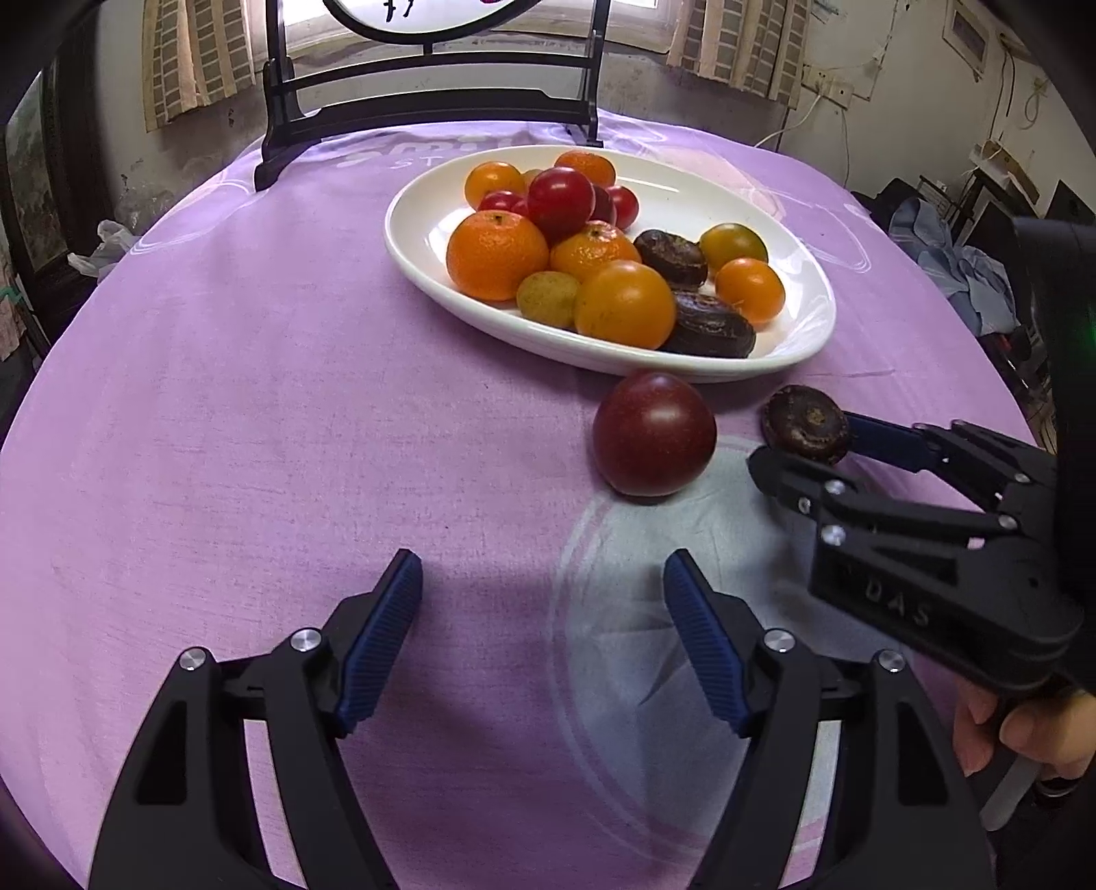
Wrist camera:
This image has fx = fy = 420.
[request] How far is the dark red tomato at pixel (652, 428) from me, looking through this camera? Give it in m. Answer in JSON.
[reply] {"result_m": 0.122}
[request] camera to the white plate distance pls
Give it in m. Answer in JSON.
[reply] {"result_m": 0.268}
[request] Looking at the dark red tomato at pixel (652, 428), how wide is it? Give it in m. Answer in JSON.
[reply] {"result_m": 0.039}
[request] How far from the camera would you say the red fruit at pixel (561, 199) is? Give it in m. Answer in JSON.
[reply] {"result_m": 0.157}
